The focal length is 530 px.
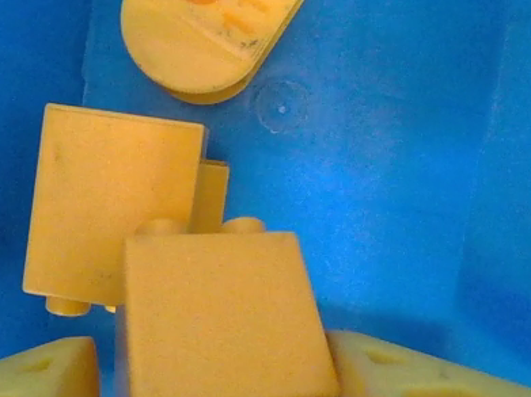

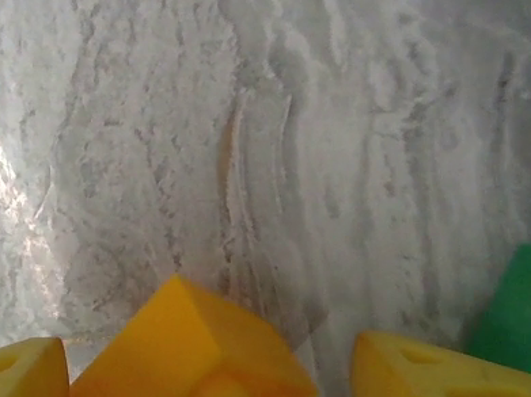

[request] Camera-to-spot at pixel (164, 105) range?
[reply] 0.108 m
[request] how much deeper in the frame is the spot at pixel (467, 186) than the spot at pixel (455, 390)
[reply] 0.038 m
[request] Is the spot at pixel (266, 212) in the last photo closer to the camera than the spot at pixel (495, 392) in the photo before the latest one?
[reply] no
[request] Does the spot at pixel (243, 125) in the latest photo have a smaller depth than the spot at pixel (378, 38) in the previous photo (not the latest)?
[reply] yes
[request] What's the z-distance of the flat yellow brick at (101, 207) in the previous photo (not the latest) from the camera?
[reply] 0.097 m
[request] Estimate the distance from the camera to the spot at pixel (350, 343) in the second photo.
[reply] 0.118 m
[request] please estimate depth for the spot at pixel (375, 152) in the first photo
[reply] 0.169 m
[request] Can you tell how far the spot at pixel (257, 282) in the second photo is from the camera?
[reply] 0.115 m
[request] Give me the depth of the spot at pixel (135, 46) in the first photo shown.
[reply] 0.130 m
